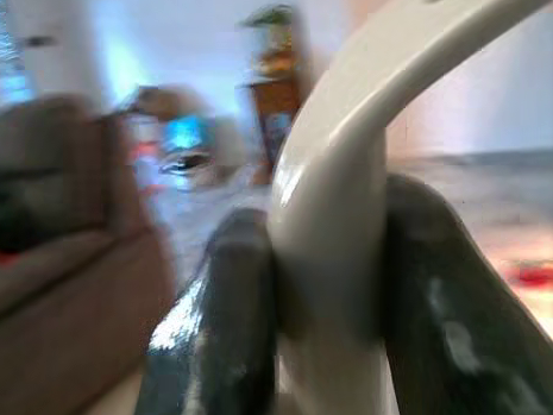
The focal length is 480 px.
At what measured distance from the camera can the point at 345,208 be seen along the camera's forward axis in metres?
0.071

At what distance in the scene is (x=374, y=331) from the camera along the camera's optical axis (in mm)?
84

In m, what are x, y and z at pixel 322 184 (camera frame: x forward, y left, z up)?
(0.070, -0.007, 0.003)

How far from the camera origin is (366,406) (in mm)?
97

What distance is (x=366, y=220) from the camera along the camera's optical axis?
7.2cm

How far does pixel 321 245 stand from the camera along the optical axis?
0.074 m

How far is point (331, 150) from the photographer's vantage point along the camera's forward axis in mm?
69

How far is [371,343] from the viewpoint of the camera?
3.37 inches

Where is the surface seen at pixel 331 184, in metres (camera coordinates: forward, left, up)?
(0.070, -0.008, 0.003)

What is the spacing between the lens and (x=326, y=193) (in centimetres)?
7.0

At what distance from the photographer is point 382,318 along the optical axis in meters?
0.078

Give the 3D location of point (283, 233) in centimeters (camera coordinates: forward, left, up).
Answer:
(7.6, -0.1, -0.4)
